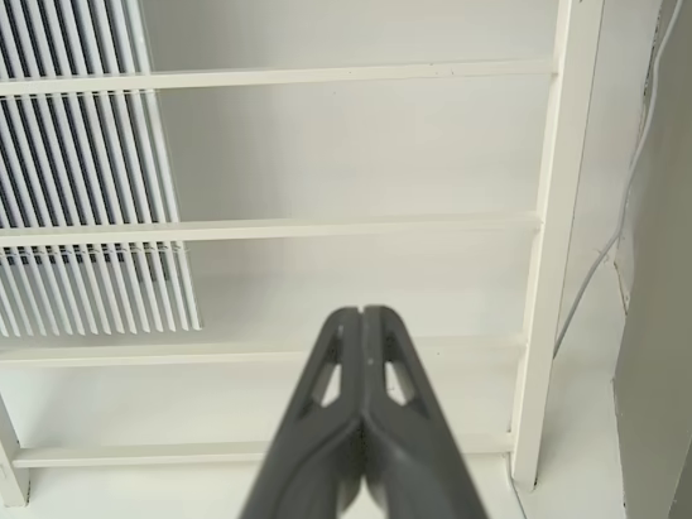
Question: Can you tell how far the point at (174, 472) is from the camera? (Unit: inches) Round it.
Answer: ~40 inches

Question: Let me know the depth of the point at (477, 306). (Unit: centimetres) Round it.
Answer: ~110 centimetres

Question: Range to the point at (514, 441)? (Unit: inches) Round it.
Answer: ~38 inches

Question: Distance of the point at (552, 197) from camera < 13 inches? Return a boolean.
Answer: false

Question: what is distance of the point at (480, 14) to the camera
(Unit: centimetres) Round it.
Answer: ~91 centimetres

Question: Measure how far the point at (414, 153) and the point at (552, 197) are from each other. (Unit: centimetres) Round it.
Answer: ~30 centimetres

